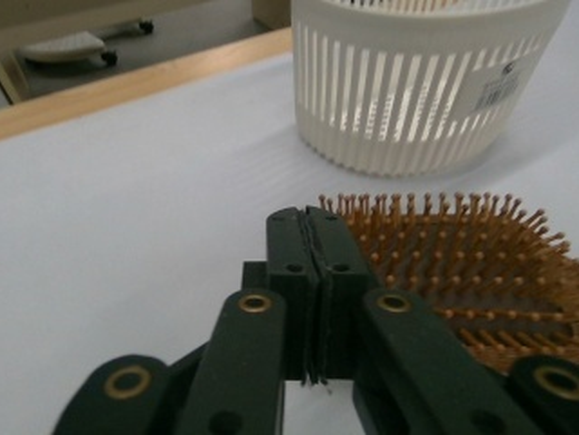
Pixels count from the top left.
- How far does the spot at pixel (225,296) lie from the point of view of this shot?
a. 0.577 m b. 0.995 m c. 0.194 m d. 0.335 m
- c. 0.194 m
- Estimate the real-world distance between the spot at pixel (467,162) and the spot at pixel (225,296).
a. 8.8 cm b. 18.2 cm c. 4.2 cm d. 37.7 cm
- b. 18.2 cm
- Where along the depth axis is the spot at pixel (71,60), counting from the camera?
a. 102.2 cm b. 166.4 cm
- b. 166.4 cm
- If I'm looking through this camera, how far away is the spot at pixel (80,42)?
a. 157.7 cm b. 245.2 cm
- a. 157.7 cm
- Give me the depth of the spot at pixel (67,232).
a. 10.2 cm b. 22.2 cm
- b. 22.2 cm
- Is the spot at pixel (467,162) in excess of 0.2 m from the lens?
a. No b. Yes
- b. Yes
